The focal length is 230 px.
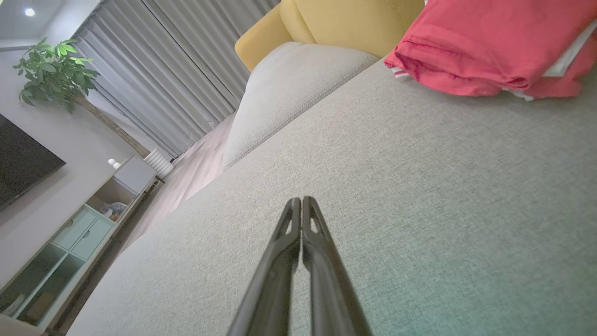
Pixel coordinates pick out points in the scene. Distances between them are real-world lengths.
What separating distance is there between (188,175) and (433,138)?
2595 mm

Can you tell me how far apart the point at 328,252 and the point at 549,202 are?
5.47 inches

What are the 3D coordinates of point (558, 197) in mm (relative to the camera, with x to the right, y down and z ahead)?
(143, 6, 120)

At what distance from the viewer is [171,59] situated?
310.4 centimetres

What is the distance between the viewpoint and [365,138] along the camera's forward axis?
0.243 meters

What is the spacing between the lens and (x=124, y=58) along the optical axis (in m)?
3.019

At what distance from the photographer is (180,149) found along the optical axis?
3779mm

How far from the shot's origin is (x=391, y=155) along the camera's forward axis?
8.16 inches

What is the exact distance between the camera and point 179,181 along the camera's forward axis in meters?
2.467

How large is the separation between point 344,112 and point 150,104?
3.968 m

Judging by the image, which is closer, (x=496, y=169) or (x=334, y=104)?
(x=496, y=169)

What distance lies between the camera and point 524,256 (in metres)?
0.115

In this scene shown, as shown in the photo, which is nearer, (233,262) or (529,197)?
(529,197)

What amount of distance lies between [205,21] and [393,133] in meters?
3.647

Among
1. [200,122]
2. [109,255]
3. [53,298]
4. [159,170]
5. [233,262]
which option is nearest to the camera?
[233,262]

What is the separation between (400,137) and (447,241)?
4.25 inches

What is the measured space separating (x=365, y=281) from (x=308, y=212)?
9.0cm

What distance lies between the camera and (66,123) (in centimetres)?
252.2

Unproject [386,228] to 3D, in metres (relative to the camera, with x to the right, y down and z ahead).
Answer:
(0.063, 0.031, 0.167)

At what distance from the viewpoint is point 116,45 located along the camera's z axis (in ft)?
9.617

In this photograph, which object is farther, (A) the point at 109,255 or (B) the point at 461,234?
(A) the point at 109,255

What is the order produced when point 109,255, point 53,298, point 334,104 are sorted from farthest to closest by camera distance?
point 109,255 > point 53,298 > point 334,104

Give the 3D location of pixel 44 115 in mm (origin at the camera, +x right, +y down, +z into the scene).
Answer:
(-2750, -763, 2344)
